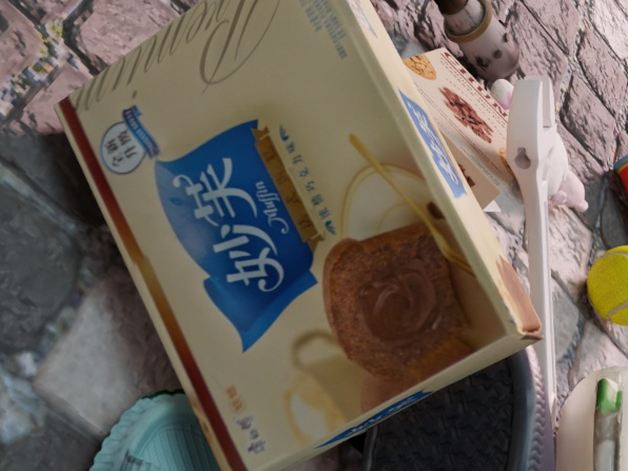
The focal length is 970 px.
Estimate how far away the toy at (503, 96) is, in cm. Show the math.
Opposite edges: (494, 82), (586, 209)
Actual size ≈ 12.6 cm
Apparent size = √((586 − 494)² + (209 − 82)²) = 157 px
Distance = focal length × actual size / apparent size = 970 × 12.6 / 157 = 77.8 cm
